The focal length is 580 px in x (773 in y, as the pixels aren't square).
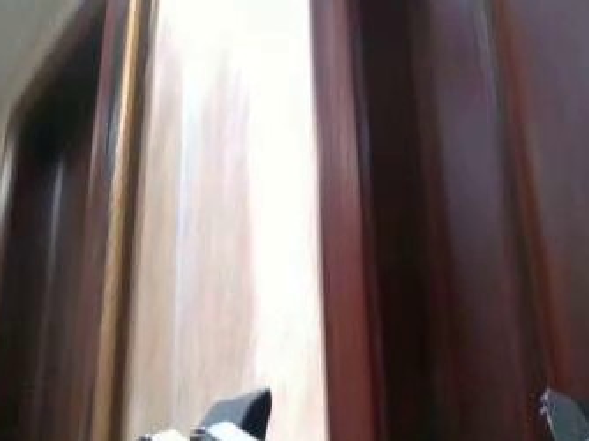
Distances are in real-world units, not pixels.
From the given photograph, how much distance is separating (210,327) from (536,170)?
0.520 meters

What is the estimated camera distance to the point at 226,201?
0.935 meters

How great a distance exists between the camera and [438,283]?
672 mm

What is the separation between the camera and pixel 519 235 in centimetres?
61.1

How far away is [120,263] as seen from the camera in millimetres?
923

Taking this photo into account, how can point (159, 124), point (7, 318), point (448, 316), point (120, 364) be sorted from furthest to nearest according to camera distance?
point (7, 318) → point (159, 124) → point (120, 364) → point (448, 316)

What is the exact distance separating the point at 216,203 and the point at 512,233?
0.502 meters

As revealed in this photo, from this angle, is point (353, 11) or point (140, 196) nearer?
point (353, 11)

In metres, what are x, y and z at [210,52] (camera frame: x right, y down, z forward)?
(-0.145, -0.226, 1.060)

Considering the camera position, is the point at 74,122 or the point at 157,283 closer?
the point at 157,283

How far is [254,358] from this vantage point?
2.633ft

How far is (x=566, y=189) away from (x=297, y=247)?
13.76 inches

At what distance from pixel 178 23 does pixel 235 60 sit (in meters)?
0.200

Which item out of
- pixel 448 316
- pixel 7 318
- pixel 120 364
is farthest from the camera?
pixel 7 318

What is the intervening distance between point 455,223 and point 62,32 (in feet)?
4.704

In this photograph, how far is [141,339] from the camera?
3.102 ft

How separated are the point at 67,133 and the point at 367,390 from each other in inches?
61.49

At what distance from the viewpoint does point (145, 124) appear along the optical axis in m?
1.018

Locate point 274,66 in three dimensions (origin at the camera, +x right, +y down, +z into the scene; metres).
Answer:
(-0.028, -0.177, 0.891)

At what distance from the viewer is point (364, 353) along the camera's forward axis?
1.975 feet

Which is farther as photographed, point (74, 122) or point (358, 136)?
point (74, 122)

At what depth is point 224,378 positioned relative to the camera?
0.851 m

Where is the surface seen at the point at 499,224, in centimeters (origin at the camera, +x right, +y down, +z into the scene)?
(23.4, 0.4, 62.9)
